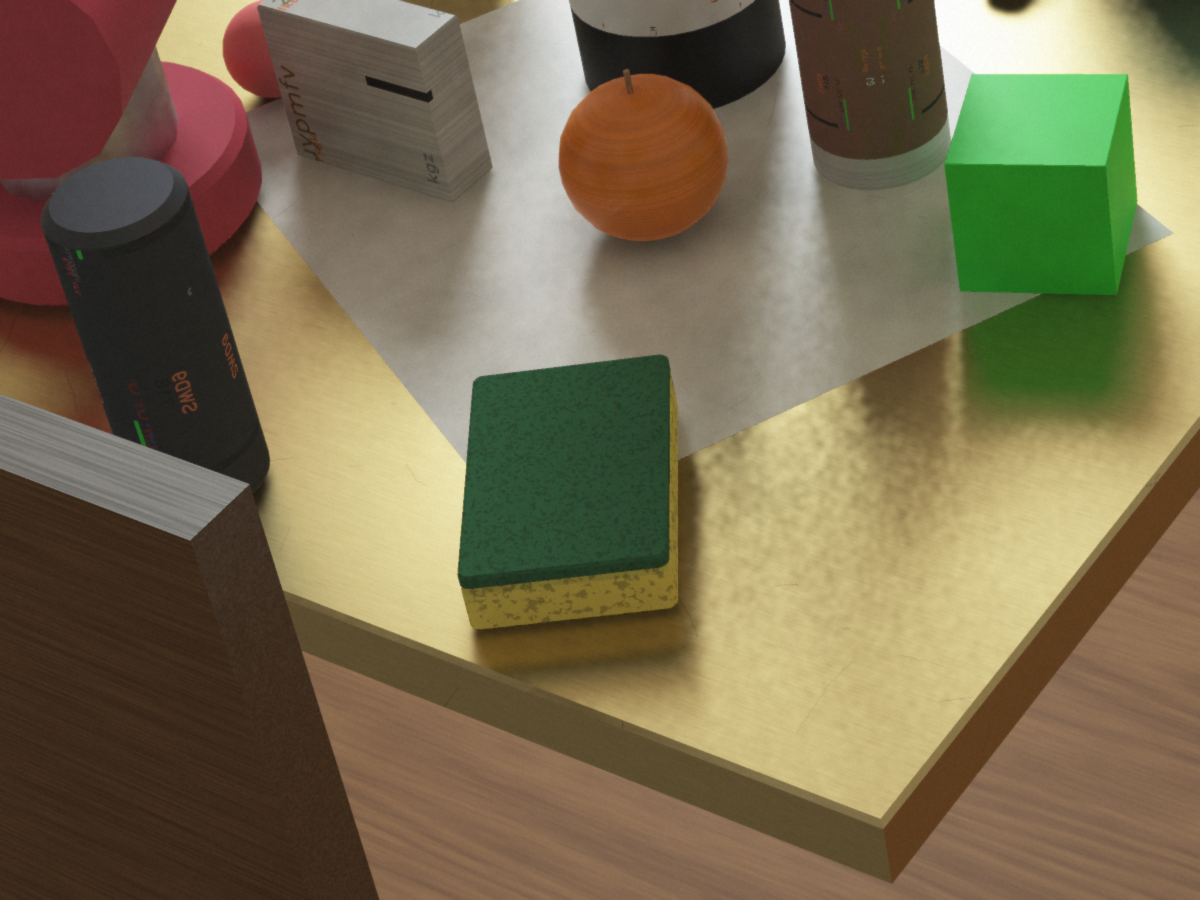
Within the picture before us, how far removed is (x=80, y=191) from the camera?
1131mm

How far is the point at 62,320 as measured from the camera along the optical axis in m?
1.308

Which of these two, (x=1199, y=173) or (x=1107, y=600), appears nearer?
(x=1107, y=600)

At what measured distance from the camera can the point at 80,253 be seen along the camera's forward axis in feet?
3.649

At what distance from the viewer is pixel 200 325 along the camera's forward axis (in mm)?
1143

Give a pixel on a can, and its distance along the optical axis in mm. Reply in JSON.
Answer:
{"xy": [154, 316], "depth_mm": 1129}

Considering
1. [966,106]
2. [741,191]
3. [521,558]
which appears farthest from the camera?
[741,191]

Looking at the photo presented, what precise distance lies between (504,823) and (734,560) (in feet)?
3.518

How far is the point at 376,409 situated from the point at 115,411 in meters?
0.110

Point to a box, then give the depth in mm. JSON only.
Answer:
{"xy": [379, 91], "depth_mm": 1308}

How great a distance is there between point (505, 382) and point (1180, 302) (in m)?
0.253

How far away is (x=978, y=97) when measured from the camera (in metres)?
1.213

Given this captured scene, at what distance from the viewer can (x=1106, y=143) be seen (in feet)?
3.860

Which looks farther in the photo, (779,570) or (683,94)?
(683,94)

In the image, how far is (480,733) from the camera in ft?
7.354

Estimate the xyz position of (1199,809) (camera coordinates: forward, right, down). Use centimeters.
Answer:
(207.4, 38.8, 23.3)

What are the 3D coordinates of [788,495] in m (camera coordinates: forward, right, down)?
(1.148, 0.068, 0.016)

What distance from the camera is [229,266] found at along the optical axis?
131.7 centimetres

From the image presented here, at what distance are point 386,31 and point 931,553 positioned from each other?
1.109 feet
